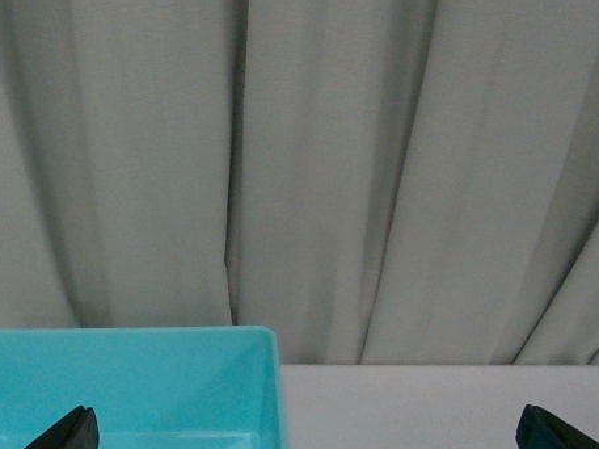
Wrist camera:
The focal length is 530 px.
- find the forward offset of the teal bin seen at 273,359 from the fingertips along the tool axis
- Close to 0.216 m.
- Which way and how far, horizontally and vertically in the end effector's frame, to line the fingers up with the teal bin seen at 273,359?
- It's 0.006 m to the right and 0.146 m down.
